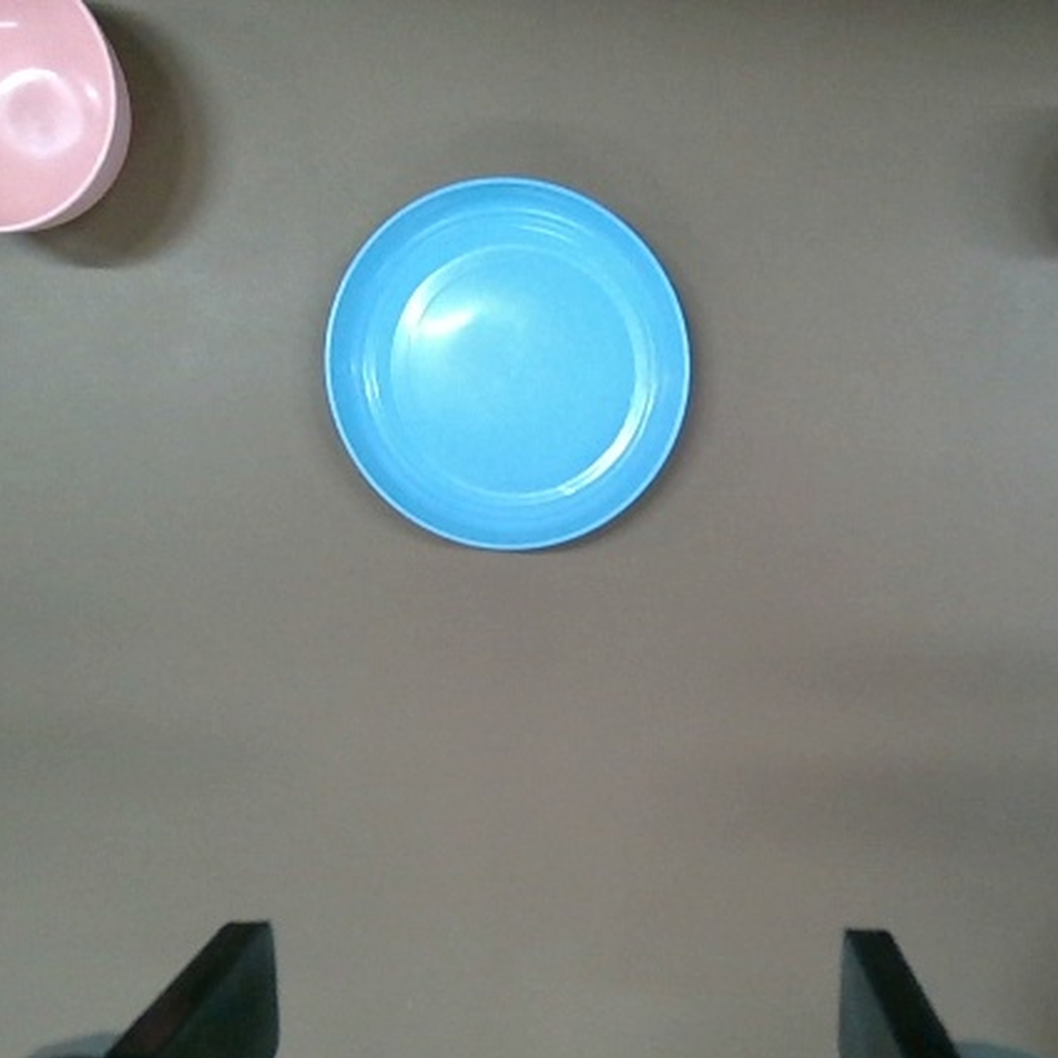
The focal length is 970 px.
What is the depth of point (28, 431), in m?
0.551
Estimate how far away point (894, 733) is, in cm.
58.6
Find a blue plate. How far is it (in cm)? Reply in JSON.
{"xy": [506, 334], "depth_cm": 53.9}
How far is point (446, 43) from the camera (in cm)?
51.9
